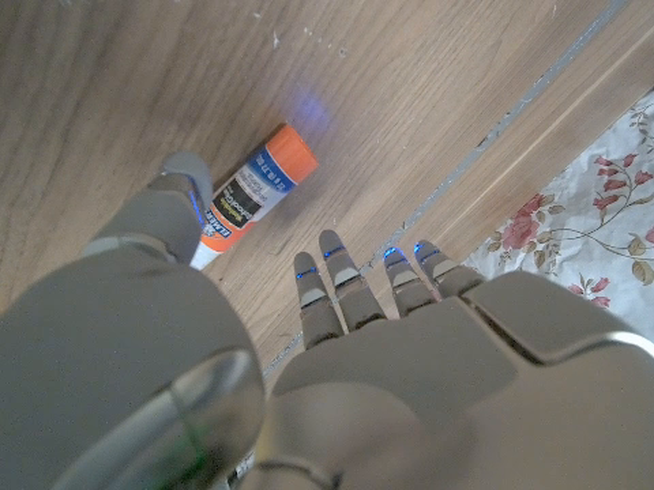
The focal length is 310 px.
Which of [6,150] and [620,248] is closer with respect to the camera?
[6,150]

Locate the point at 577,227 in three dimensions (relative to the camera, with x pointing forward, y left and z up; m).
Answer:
(0.410, -0.371, 0.023)

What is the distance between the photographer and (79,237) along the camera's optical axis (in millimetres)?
178

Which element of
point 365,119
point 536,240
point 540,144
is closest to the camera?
point 365,119

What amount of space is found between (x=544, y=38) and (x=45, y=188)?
0.33 metres

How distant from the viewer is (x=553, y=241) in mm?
428

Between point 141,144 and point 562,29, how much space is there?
305mm

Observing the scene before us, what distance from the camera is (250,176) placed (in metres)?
0.17

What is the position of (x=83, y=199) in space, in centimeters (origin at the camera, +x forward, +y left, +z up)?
(16.5, 11.6, 2.0)

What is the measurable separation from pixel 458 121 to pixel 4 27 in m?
0.25

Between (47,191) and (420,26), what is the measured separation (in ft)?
0.67

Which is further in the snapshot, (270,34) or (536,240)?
(536,240)

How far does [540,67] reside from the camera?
9.65 inches

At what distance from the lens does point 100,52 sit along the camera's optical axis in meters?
0.13

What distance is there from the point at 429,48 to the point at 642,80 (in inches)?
15.56

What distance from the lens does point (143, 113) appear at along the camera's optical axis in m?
0.15

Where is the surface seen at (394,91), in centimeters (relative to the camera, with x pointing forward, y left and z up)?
(19.8, -4.5, 9.2)

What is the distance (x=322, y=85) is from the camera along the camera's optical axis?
0.570 feet

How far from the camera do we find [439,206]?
33.9 cm

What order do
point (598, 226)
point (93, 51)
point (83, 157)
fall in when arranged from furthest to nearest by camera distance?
point (598, 226) > point (83, 157) > point (93, 51)

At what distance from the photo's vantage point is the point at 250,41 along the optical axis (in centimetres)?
14.5

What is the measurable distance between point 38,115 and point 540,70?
0.33 meters

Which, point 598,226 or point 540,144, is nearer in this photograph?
point 540,144
